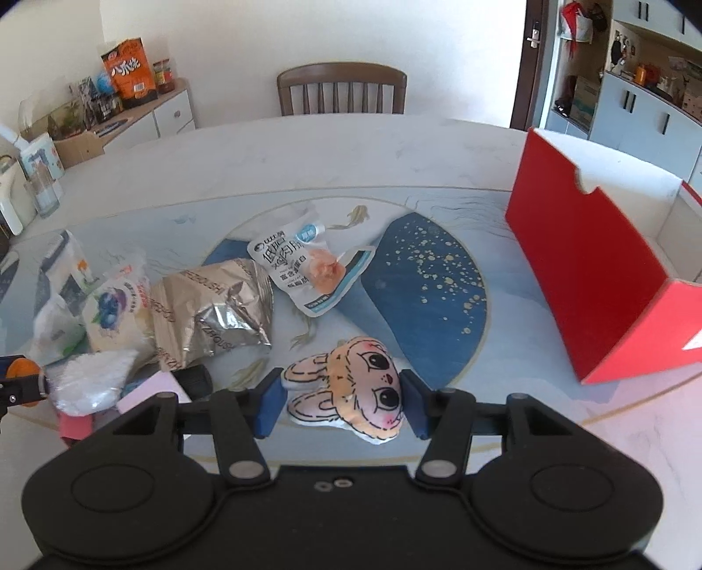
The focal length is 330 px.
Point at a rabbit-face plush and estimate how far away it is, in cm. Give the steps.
Position in the image: (354, 380)
Endpoints: (287, 406), (399, 384)
Apparent size = √((399 - 287)² + (406 - 384)²) = 114 px
Actual size ≈ 4.5 cm
Depth = focal length × actual size / apparent size = 330 × 4.5 / 114 = 13.0 cm
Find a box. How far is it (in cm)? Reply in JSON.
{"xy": [608, 230], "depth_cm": 15.6}
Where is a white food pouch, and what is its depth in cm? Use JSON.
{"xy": [296, 256], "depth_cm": 25.9}
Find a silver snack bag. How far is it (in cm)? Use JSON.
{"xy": [210, 309], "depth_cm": 18.7}
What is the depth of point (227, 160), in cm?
43.3
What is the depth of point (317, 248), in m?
0.27
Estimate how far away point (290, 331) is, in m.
0.23
